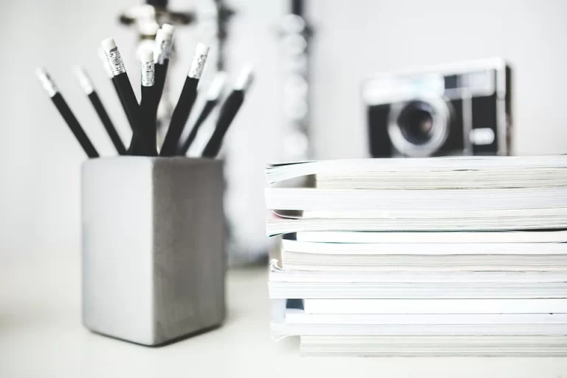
Tell me how wide the pencil eraser near (198,61) is. Give it in cm.
It's about 0.6 cm across.
Any idea how wide the camera lens near (419,126) is, in cm?
Best guess: 5.0 cm.
Width of the pencil holder please. Give it in cm.
About 7.3 cm.
